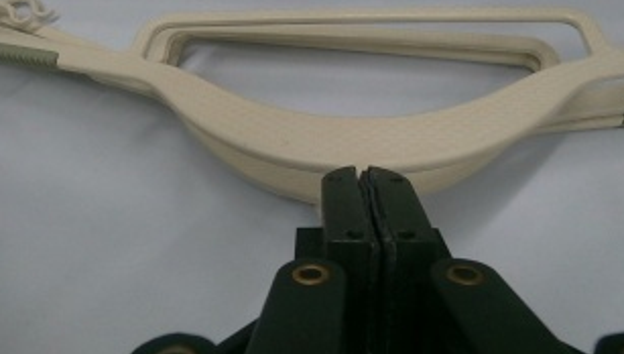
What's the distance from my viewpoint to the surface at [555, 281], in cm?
14.0 centimetres
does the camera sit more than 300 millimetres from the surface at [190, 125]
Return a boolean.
false
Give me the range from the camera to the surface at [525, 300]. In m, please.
0.139 metres
